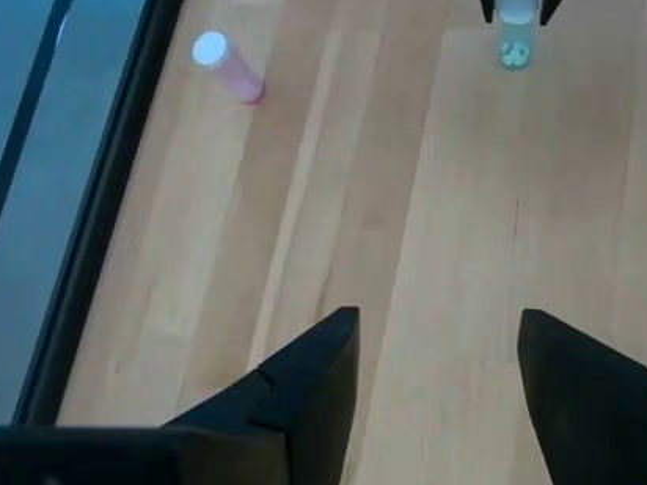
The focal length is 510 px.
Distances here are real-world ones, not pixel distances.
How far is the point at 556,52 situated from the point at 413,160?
12.9 centimetres

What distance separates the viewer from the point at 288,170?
1.307 feet

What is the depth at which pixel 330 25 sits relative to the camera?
417 mm

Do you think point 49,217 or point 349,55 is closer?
point 349,55

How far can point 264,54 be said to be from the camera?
0.433m

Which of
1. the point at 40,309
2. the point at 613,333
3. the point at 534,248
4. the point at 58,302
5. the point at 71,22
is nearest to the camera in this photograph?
the point at 613,333

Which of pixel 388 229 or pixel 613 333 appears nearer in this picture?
pixel 613 333

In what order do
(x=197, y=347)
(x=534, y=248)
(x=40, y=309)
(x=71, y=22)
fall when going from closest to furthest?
(x=534, y=248), (x=197, y=347), (x=40, y=309), (x=71, y=22)

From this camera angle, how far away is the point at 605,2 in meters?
0.340

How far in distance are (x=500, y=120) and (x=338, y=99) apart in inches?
4.95

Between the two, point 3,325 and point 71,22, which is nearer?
point 3,325

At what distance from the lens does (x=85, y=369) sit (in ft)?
1.373

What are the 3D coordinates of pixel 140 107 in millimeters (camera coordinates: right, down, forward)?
(-152, -114, 455)

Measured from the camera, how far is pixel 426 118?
368mm

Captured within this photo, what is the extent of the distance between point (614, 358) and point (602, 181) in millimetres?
281

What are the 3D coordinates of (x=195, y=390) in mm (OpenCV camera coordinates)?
(-90, 107, 381)

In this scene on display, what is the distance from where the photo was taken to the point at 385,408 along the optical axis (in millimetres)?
329

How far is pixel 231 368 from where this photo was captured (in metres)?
0.375

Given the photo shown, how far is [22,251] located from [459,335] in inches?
63.46

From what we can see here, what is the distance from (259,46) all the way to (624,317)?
13.75 inches

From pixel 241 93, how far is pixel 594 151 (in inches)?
10.47

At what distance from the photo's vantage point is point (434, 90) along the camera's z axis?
1.218 ft

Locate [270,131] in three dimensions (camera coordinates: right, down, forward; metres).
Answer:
(-0.040, -0.088, 0.413)
